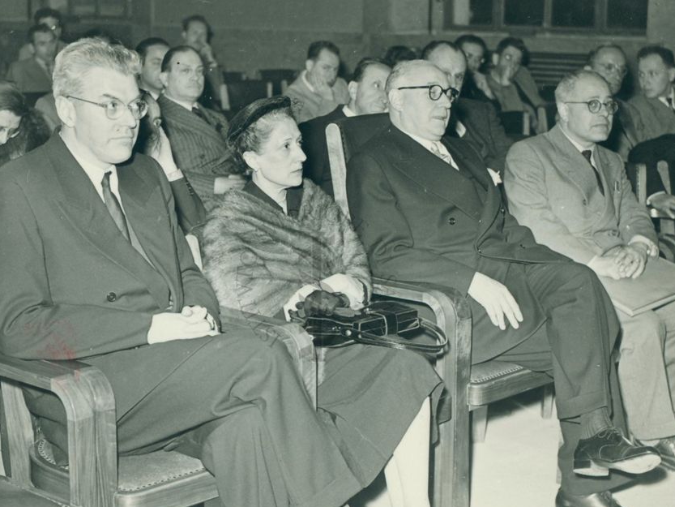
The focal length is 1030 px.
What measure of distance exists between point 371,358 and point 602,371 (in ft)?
2.48

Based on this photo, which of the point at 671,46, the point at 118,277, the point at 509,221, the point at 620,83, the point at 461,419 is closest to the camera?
the point at 118,277

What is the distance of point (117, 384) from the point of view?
2093 millimetres

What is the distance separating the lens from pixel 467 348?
2.76 meters

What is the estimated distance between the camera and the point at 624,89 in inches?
291

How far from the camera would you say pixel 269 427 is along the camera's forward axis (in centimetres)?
204

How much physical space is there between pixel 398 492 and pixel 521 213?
1268mm

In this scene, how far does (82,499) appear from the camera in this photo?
6.38ft

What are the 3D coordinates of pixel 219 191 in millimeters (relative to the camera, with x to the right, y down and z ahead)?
(-426, -224, 3705)

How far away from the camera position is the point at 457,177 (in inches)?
124

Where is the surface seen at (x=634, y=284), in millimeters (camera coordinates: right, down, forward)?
(911, 95, 3184)

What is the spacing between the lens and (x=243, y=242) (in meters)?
2.60

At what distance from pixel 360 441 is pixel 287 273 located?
528 millimetres

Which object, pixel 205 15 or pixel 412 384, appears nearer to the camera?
pixel 412 384

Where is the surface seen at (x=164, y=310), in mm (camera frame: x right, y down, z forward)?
(-394, 129, 2327)

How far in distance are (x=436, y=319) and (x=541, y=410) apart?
114cm

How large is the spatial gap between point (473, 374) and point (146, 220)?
1.03 metres

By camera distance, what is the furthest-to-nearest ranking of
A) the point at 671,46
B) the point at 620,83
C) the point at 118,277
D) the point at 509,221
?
the point at 671,46
the point at 620,83
the point at 509,221
the point at 118,277

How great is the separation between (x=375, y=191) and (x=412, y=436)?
88 centimetres

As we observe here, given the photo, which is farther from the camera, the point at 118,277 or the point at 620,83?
the point at 620,83

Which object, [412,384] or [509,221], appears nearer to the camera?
[412,384]

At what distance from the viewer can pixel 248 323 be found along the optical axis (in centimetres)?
238

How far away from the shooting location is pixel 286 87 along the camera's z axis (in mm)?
6967
